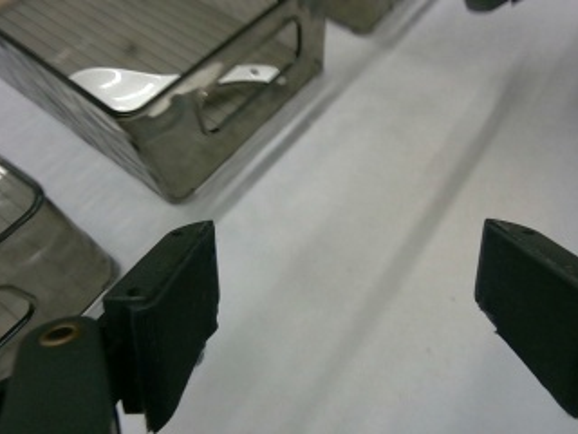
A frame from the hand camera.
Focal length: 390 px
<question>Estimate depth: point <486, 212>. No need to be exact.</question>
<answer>0.22 m</answer>
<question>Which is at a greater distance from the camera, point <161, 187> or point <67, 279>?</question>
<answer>point <161, 187></answer>
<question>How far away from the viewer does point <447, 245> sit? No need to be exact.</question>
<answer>0.21 m</answer>
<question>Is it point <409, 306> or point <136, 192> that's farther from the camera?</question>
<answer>point <136, 192></answer>
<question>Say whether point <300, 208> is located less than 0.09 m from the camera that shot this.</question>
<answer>no</answer>
